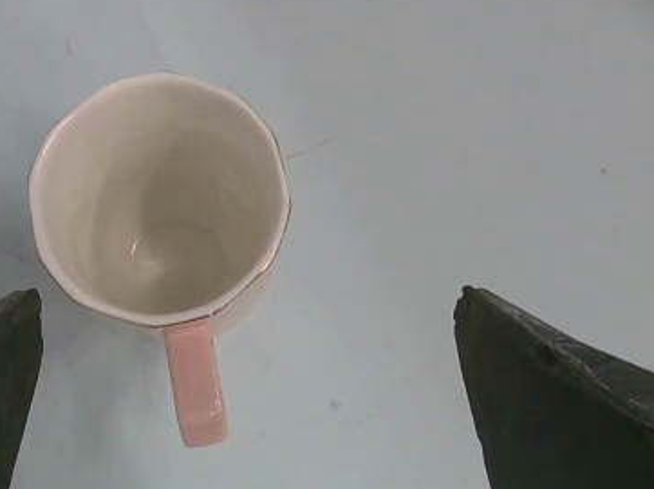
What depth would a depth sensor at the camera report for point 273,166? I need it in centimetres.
22.5 cm

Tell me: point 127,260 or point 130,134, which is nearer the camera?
Point 130,134

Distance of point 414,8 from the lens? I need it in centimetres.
38.1 cm

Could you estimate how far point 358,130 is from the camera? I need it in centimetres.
35.7 cm

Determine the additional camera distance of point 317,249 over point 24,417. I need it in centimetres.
20.4 cm

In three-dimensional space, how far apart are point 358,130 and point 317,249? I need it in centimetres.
6.6 cm

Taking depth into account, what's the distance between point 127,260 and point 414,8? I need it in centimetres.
20.4 cm

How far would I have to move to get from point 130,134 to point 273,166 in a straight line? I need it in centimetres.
6.1 cm

